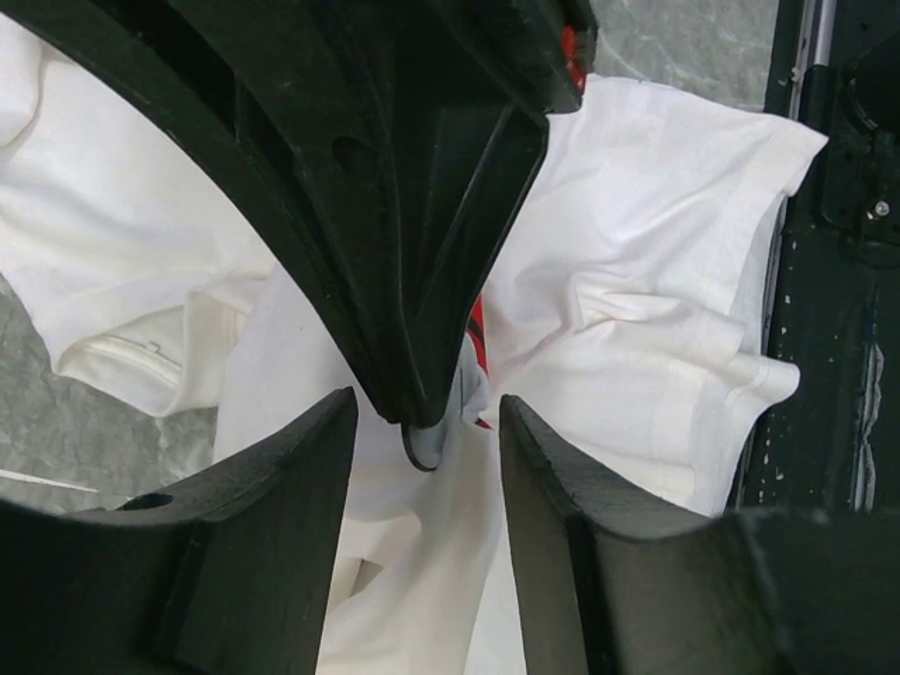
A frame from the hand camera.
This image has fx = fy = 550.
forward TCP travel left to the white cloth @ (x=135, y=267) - 125 millimetres
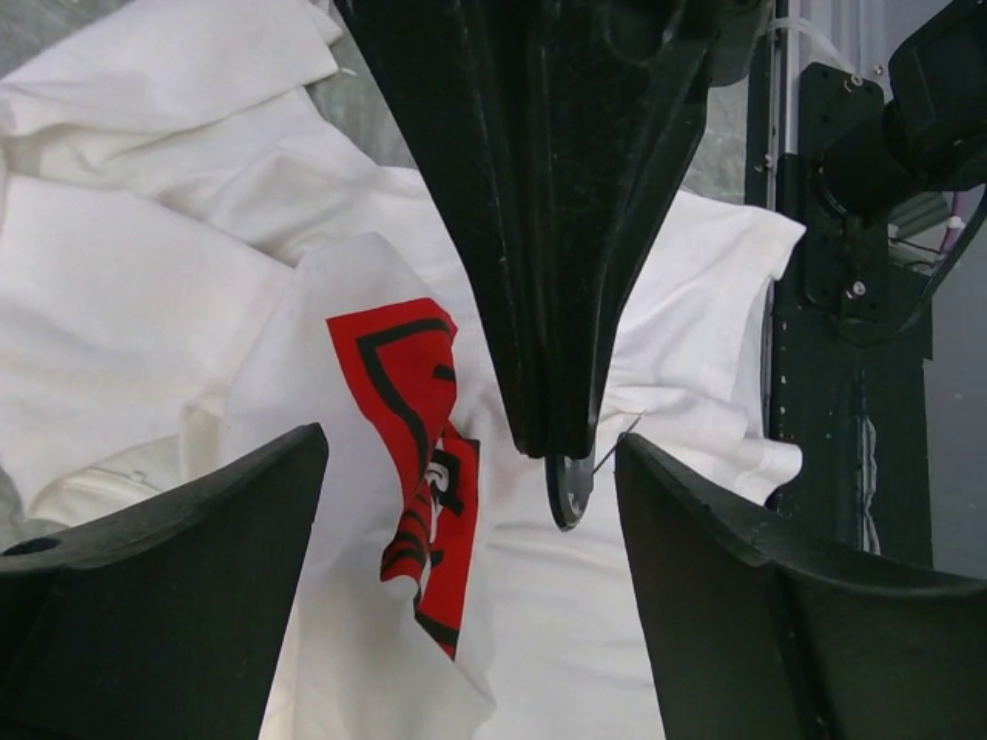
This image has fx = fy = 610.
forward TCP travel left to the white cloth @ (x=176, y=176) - 203 millimetres
